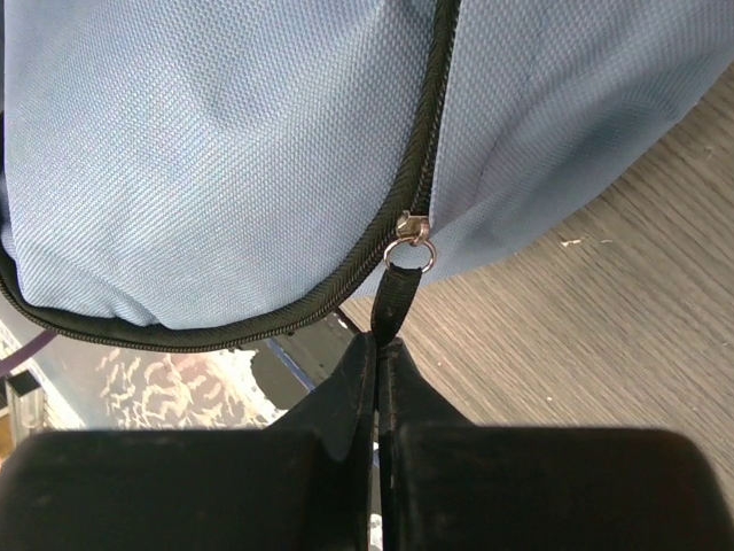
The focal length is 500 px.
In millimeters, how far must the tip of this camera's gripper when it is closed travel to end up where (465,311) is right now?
78

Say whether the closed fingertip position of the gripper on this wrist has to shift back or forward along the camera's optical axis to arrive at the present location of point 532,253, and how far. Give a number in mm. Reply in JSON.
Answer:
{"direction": "forward", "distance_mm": 38}

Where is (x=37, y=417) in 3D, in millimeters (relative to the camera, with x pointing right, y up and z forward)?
(-462, -199, 705)

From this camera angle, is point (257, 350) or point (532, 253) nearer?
point (532, 253)

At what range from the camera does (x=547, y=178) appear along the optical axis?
0.124m

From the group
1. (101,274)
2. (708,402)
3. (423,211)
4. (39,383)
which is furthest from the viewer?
(39,383)

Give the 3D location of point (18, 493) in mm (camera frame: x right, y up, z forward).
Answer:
(-22, -14, 32)

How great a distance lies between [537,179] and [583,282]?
0.074 m

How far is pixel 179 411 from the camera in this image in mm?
429

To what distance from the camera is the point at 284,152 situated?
0.105m

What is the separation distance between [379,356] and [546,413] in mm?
125

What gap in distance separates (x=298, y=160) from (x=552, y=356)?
14.2 centimetres

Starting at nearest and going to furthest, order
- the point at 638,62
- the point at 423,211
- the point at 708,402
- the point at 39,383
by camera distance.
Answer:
the point at 638,62, the point at 423,211, the point at 708,402, the point at 39,383

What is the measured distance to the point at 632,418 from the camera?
18.9 cm

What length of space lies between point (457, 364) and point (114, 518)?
21.0 centimetres

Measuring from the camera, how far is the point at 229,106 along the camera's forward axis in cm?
10.3

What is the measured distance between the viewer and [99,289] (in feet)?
0.454

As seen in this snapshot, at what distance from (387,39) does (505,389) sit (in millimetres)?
171

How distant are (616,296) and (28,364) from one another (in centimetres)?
71.3

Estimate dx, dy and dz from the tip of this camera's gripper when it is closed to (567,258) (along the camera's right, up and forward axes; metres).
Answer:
(0.071, 0.026, 0.031)

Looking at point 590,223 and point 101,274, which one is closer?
point 101,274

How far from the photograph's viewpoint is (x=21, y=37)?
13.0 cm

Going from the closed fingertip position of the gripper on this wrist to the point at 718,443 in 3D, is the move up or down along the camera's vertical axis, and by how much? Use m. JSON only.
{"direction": "down", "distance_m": 0.041}

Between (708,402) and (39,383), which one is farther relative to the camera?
(39,383)

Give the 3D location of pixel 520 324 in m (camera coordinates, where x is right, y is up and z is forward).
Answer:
(0.064, -0.020, 0.202)

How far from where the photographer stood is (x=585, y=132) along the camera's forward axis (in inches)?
4.26

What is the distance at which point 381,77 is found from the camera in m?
0.094
